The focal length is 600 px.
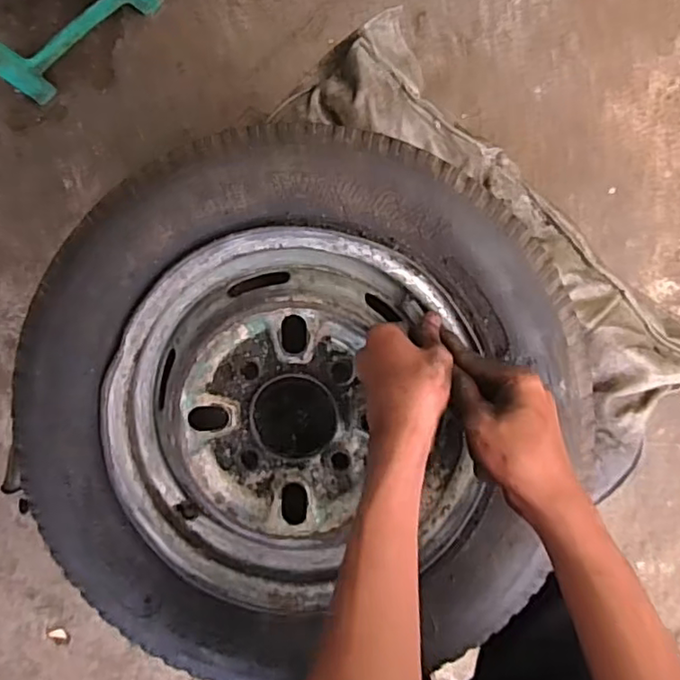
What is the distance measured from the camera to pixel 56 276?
492 mm

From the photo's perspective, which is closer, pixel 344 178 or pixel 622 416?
pixel 344 178

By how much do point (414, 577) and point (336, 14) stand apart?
1.004 meters

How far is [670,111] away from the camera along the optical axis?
1100 millimetres

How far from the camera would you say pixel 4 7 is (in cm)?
106.3

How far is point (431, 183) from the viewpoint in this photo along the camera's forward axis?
47.8 centimetres

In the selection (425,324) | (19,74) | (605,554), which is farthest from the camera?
(19,74)

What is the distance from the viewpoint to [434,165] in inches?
19.27

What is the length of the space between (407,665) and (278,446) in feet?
1.008

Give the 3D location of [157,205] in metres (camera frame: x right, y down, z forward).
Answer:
(-0.152, -0.112, 0.473)

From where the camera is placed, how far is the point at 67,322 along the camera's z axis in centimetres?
49.0

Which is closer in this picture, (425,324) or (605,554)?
(605,554)

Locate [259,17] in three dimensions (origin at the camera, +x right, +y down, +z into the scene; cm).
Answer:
(-15.3, -61.7, 106.0)

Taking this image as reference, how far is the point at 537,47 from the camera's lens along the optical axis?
107.6 centimetres

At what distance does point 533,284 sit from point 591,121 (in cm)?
76.5

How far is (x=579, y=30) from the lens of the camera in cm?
106.6

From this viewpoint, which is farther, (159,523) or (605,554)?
(159,523)

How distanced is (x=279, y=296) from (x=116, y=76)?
2.751 ft

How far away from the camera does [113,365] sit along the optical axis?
51.4 cm

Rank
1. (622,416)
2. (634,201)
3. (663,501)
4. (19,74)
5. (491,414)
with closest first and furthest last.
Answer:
(491,414) < (622,416) < (19,74) < (634,201) < (663,501)

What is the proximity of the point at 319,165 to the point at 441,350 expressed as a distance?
0.570ft

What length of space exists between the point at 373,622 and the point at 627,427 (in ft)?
1.201

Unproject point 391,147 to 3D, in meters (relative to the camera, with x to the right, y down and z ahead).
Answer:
(0.042, -0.159, 0.483)
